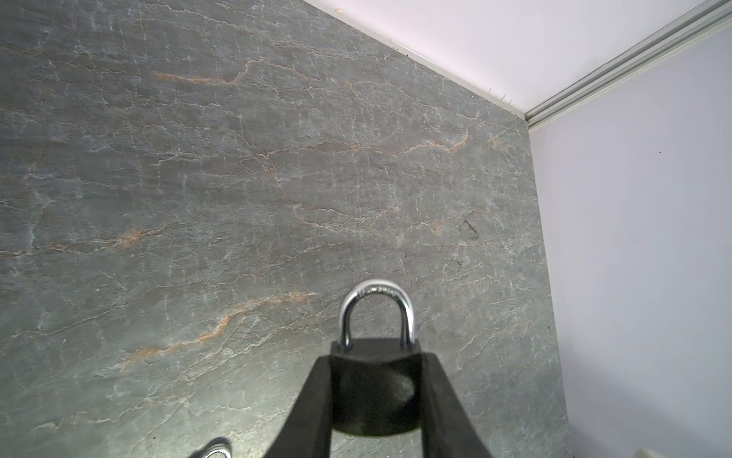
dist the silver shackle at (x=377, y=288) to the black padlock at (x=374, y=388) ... 29 mm
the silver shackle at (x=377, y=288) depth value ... 87 mm
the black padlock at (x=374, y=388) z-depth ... 82 mm
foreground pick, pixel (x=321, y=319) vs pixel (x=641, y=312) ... pixel (x=321, y=319)
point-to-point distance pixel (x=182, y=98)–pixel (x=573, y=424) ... 792 mm
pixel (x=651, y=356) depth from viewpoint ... 428 mm
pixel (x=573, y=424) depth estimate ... 486 mm
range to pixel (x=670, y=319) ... 417 mm
